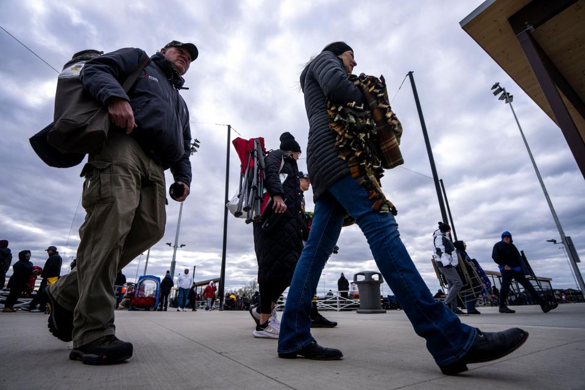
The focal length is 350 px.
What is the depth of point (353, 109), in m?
1.717
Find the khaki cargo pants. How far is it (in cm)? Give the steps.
Position in the image: (112, 231)
Opposite edges: (77, 347), (136, 142)
Apparent span = sqrt((136 - 77)^2 + (347 - 142)^2) = 213 px
Physical span: about 100.3 cm
Depth = focal length * physical span / apparent span = 350 * 100.3 / 213 = 164.8 cm
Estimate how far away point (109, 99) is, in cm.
160.4
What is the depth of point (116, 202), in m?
1.621
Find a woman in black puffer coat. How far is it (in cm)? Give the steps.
Position in the image: (280, 234)
Opposite edges: (267, 337), (289, 134)
Apparent span = sqrt((289 - 267)^2 + (337 - 134)^2) = 204 px
Physical span: about 154.4 cm
Depth = focal length * physical span / apparent span = 350 * 154.4 / 204 = 264.9 cm
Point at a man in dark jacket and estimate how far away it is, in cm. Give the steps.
Position in the image: (123, 192)
Opposite edges: (81, 360), (164, 46)
Apparent span = sqrt((164 - 81)^2 + (360 - 46)^2) = 325 px
Physical span: about 162.2 cm
Depth = focal length * physical span / apparent span = 350 * 162.2 / 325 = 174.7 cm
